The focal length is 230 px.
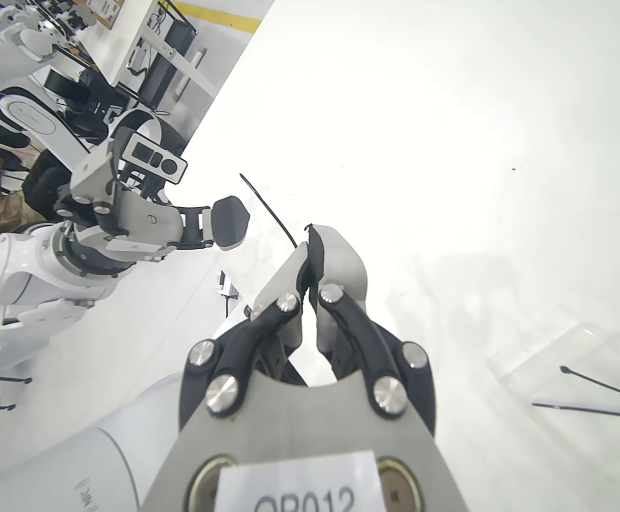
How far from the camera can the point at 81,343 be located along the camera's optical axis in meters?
2.211

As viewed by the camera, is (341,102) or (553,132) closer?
(553,132)

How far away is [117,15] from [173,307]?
1.719 m

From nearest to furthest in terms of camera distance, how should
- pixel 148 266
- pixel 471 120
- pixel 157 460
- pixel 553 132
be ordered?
pixel 553 132 → pixel 471 120 → pixel 157 460 → pixel 148 266

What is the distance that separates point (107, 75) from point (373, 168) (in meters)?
1.520

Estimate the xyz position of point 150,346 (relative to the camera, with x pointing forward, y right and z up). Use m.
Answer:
(1.675, -1.259, -0.795)

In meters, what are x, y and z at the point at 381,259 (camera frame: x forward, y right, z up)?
(0.285, 0.091, -0.019)

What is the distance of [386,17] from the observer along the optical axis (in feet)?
1.102

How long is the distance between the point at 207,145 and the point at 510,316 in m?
0.589

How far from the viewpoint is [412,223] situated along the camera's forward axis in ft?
0.903

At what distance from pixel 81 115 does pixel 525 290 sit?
348.3 centimetres

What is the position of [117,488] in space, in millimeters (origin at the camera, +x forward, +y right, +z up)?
(280, -258, -322)

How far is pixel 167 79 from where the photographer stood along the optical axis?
76.95 inches

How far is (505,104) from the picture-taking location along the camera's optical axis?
250 millimetres

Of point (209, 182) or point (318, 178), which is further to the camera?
point (209, 182)

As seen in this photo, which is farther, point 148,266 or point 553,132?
point 148,266

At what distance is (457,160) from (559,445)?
292 mm

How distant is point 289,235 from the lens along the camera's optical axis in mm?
347

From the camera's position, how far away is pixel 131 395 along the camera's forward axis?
1724 millimetres

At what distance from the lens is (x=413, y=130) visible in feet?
0.957

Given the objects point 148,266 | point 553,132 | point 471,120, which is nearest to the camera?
point 553,132

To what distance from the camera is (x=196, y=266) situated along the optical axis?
1.510 m

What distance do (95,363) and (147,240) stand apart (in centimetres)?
291.0
